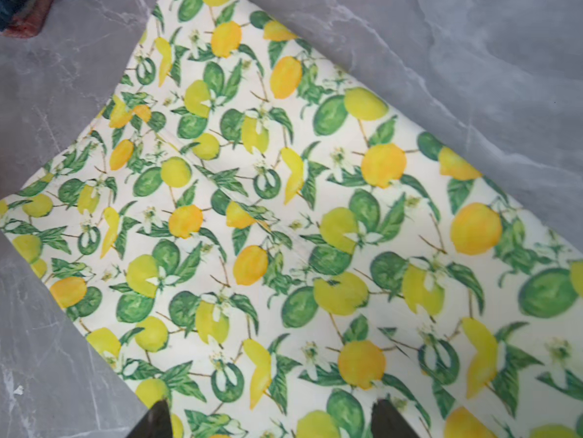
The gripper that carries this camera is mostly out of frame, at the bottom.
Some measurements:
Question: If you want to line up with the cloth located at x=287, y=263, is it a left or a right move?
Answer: Looks like right.

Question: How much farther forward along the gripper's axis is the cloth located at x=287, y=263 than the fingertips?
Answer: 10 cm or so.

